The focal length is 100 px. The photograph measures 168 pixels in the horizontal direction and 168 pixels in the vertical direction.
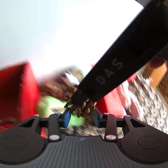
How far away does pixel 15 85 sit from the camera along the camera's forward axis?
34.0 cm

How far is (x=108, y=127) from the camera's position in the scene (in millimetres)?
74

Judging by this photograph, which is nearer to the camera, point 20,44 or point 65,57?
point 20,44

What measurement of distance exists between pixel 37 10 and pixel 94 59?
13.10 inches

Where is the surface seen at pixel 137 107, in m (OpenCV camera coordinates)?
(0.199, 0.086, 0.310)

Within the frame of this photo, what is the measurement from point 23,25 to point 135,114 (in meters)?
0.503

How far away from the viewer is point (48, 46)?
32.6 cm

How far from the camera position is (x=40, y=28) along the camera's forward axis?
263 millimetres

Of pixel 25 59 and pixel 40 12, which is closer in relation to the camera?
pixel 40 12

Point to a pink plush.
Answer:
(129, 98)

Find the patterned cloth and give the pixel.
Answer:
(151, 110)

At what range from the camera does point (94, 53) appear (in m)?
0.428

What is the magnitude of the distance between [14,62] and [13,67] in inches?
0.94

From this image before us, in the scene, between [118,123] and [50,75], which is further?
[50,75]

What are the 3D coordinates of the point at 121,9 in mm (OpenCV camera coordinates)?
(164, -324, 296)

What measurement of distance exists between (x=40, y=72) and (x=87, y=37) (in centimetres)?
24.8

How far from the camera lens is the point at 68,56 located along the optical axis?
1.285ft

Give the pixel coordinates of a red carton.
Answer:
(110, 101)

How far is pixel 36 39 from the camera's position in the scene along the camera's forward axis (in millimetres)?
288

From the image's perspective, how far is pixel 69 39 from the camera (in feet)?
1.108
